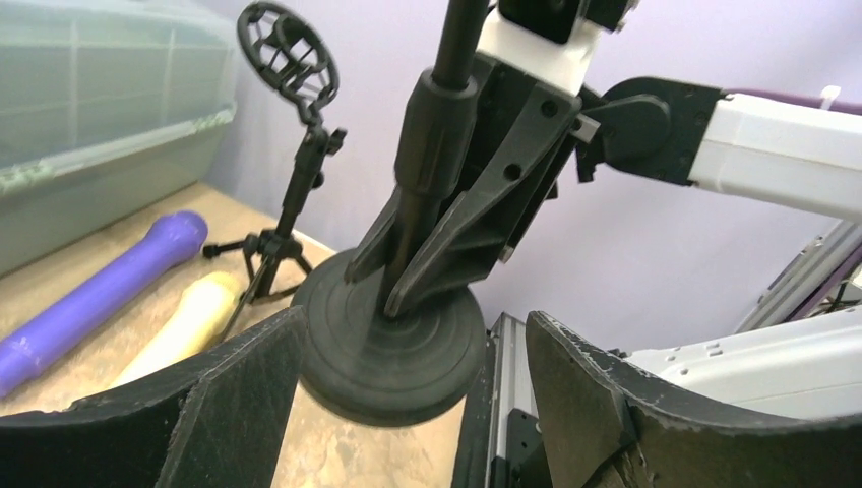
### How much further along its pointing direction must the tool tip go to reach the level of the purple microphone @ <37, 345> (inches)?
2.5 in.

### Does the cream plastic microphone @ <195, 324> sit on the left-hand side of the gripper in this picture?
Yes.

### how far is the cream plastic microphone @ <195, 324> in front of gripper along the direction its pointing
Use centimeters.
10.7 cm.

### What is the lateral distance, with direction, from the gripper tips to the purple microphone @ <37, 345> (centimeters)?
Left 25.9 cm.

